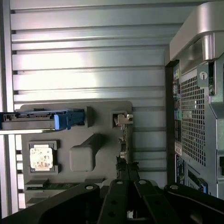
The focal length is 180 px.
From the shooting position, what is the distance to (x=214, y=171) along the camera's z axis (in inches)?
7.43

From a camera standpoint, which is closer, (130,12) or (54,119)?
(54,119)

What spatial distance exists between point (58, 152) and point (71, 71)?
0.527ft

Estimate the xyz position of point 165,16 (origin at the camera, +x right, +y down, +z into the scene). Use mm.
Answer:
(103, -183, 346)

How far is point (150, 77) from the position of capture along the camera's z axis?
0.353 metres

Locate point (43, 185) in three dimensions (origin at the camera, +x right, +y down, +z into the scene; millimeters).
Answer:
(-128, 137, 345)

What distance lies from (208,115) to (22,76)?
34.1cm

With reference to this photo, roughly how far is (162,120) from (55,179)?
0.791ft

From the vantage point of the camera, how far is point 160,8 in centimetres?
34.7

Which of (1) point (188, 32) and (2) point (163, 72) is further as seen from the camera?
(2) point (163, 72)

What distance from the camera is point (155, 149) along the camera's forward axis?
356 millimetres

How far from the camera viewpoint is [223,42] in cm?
18.4

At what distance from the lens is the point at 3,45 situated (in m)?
0.375

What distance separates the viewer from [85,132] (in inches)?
14.18

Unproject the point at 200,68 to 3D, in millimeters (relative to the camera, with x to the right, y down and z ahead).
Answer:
(98, -48, 199)

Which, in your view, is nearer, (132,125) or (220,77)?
(220,77)

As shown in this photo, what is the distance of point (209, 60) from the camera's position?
0.647 feet

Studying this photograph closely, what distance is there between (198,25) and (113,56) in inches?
7.48

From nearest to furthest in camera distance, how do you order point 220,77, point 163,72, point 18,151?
point 220,77 → point 163,72 → point 18,151

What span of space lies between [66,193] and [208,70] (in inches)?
7.38

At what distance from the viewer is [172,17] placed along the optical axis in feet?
1.133

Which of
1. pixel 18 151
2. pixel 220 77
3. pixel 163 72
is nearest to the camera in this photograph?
pixel 220 77

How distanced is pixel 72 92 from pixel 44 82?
0.060 meters
